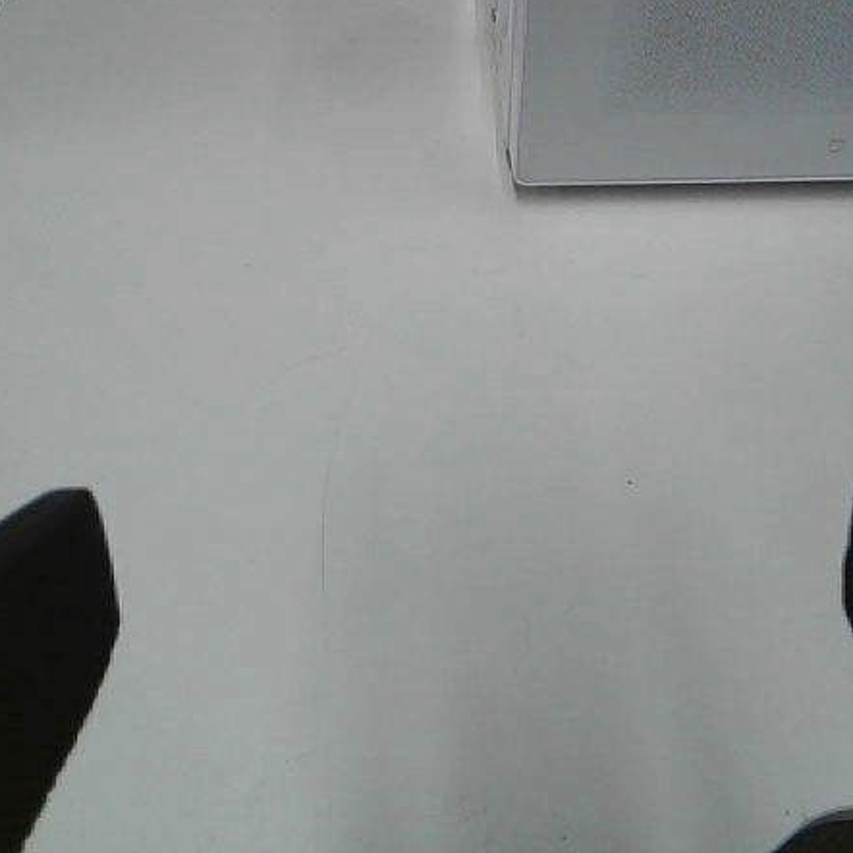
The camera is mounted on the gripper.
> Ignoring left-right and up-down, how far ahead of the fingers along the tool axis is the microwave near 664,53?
0.388 m
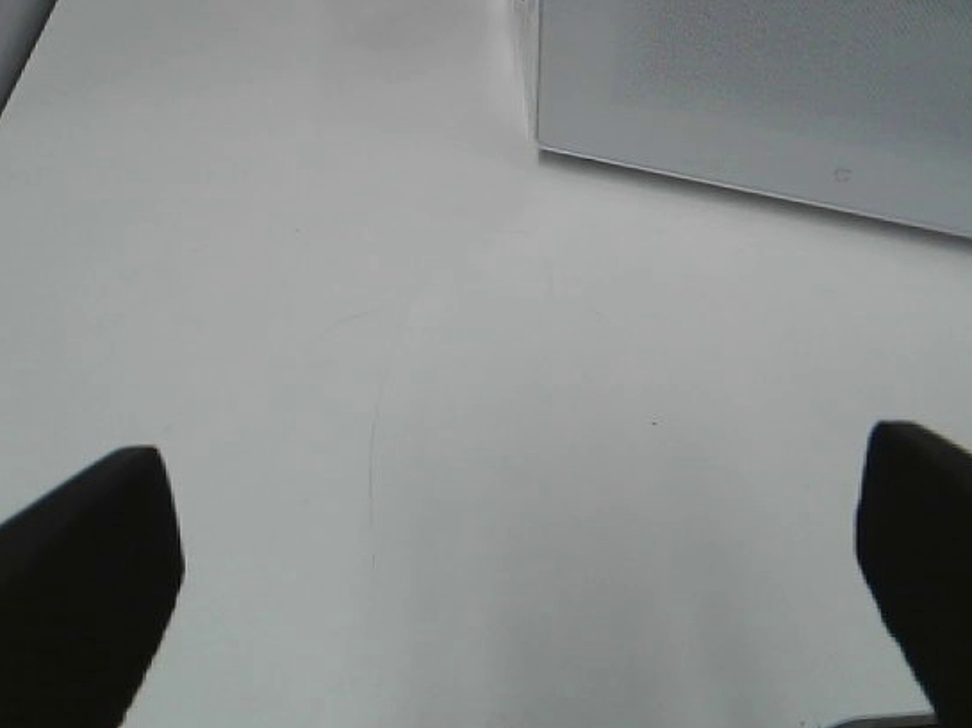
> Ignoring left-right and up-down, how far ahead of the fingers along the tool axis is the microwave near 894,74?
0.327 m
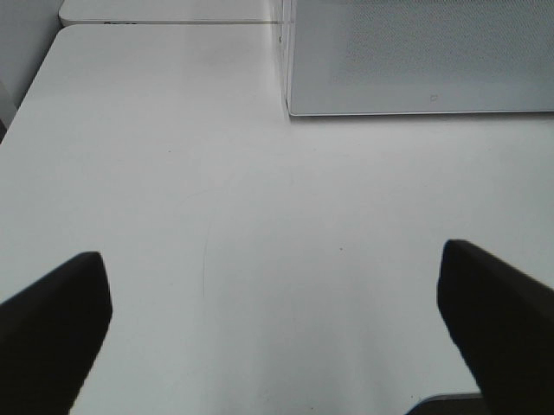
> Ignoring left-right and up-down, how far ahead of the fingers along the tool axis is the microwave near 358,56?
0.366 m
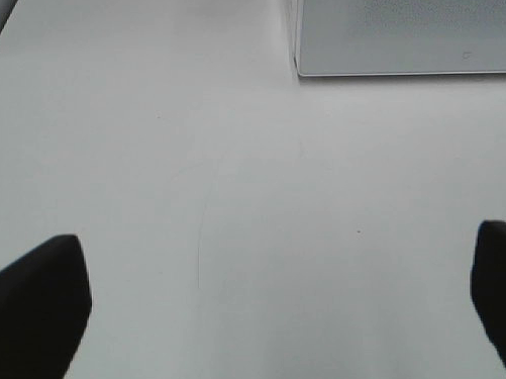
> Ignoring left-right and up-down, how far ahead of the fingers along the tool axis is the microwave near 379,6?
0.388 m
